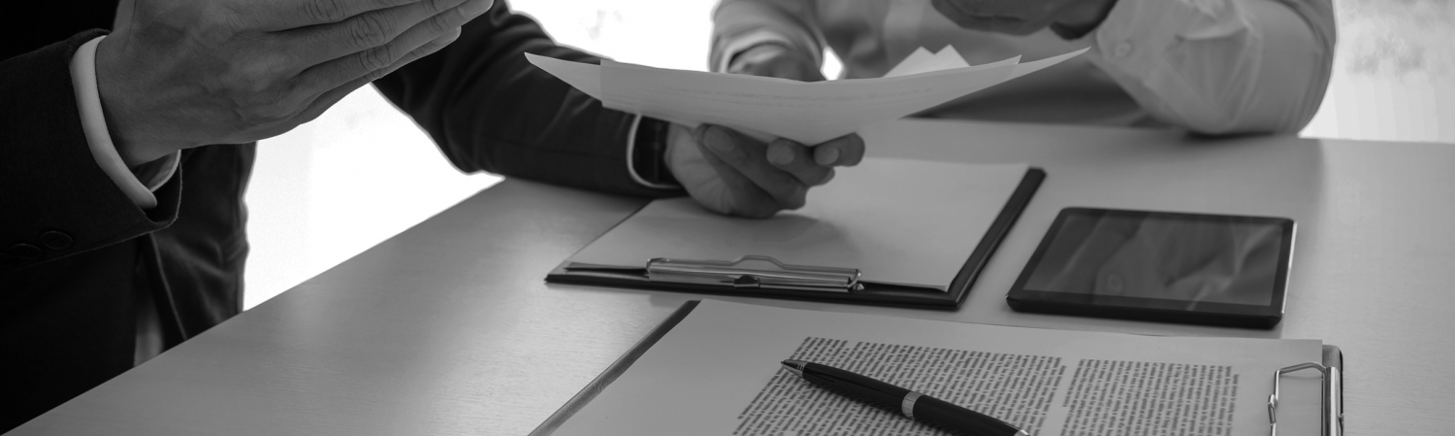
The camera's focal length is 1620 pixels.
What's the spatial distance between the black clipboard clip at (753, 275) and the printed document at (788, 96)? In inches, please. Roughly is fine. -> 4
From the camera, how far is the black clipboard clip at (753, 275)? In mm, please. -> 911
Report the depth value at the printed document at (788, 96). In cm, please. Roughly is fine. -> 92
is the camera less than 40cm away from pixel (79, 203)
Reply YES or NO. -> NO.
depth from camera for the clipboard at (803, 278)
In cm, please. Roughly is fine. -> 90
